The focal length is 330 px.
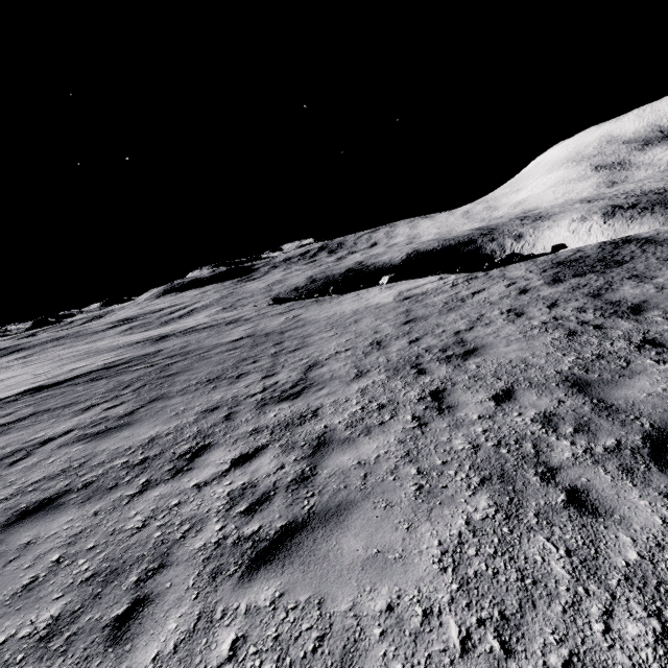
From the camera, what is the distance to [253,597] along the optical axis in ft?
9.09

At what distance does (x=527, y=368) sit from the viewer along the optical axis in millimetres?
6156

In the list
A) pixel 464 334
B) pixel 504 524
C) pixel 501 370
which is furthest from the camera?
pixel 464 334

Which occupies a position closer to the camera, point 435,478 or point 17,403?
point 435,478

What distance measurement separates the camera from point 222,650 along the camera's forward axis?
2.40 metres

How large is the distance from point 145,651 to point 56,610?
1.21 m

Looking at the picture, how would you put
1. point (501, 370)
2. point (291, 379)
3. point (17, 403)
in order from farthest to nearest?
1. point (17, 403)
2. point (291, 379)
3. point (501, 370)

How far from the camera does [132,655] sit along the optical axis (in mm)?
2523

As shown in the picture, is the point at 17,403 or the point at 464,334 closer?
the point at 464,334

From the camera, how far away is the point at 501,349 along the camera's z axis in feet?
24.4

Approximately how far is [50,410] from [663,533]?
13.1m

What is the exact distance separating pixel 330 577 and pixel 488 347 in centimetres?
637

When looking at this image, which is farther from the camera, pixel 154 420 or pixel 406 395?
pixel 154 420

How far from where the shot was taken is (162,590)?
303 cm

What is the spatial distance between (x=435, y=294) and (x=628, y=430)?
38.1 ft

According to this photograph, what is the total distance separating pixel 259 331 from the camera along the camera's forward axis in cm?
1653

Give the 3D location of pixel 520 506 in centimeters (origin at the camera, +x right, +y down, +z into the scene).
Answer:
(177, 164, 317)

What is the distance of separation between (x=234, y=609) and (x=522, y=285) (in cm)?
1351

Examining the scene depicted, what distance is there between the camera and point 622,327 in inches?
278

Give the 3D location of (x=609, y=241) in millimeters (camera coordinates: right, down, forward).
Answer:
(14256, -4788, 17312)

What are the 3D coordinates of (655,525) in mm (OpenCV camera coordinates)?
(2619, 1558, 2717)

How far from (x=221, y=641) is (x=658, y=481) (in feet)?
13.3

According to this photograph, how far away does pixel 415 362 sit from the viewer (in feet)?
25.3
